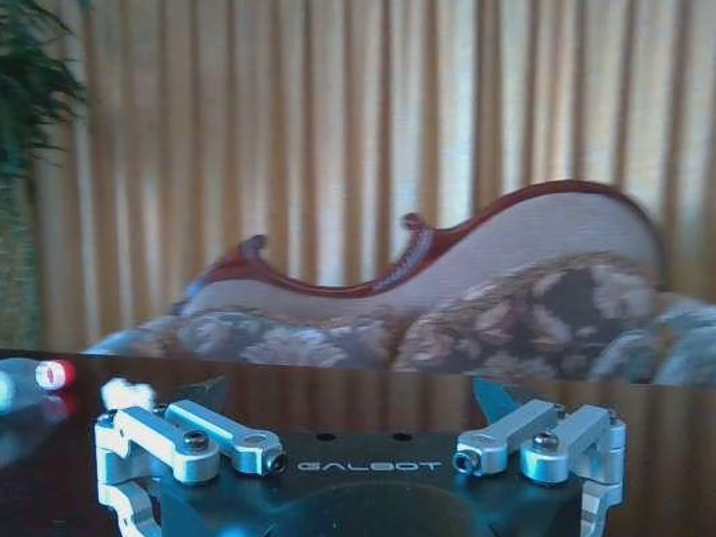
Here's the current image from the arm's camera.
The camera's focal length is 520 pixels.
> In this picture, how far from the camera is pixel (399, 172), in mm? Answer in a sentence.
The estimated depth of pixel (399, 172) from the camera is 2326 millimeters.
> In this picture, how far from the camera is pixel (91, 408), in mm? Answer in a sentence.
The estimated depth of pixel (91, 408) from the camera is 540 millimeters.
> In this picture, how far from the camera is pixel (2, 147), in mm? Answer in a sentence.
The estimated depth of pixel (2, 147) from the camera is 1815 millimeters.
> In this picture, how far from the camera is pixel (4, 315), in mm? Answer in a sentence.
The estimated depth of pixel (4, 315) from the camera is 1924 millimeters.
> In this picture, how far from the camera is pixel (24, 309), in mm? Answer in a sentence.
The estimated depth of pixel (24, 309) from the camera is 1965 millimeters.
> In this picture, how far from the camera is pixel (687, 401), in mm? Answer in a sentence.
The estimated depth of pixel (687, 401) from the camera is 586 millimeters.
